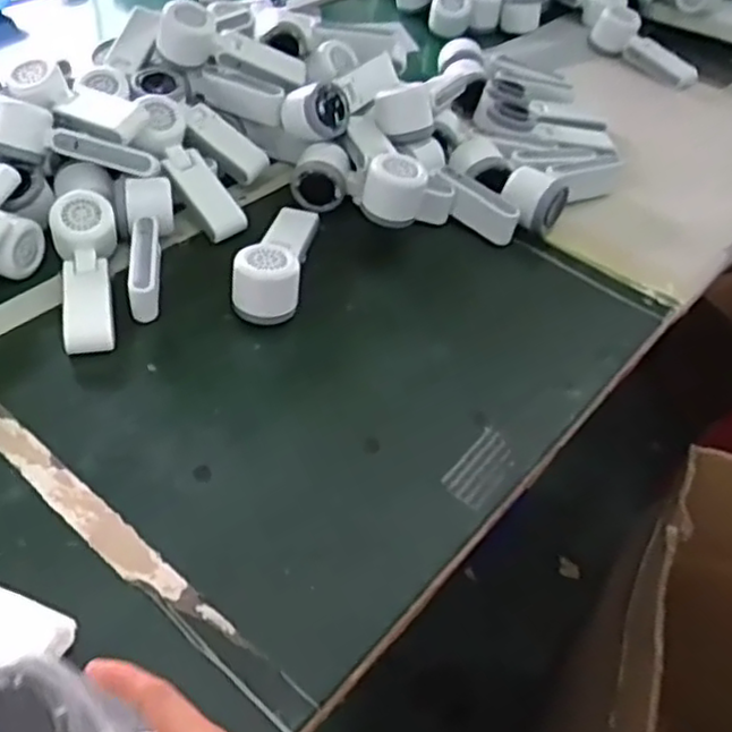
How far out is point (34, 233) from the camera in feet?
2.241

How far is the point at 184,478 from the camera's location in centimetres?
56.1

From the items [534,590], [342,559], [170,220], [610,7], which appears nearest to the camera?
[342,559]

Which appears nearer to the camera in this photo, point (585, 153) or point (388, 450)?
point (388, 450)

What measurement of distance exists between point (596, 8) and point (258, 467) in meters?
0.942

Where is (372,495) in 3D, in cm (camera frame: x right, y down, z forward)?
(0.4, 9.8, 58.8)

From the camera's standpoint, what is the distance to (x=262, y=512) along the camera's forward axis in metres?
0.553

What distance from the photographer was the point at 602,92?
1.135m

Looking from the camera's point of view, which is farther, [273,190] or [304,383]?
[273,190]

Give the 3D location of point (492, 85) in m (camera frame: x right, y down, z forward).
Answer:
(0.152, -0.343, 0.945)

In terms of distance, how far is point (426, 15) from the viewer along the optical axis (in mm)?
1191

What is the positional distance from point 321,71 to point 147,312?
1.194ft

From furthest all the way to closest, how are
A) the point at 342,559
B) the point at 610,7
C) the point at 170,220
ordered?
the point at 610,7 > the point at 170,220 > the point at 342,559

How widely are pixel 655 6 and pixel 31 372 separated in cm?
109.8

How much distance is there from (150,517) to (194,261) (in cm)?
29.8

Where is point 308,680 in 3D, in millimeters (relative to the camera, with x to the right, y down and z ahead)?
(-36, 189, 471)

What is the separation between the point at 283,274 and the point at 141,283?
124mm

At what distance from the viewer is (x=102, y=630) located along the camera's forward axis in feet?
1.560

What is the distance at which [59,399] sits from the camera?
23.73 inches

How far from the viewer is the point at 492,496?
589 millimetres

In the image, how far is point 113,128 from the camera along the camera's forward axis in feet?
2.342

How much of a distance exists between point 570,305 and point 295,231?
0.283m

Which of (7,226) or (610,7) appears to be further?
(610,7)
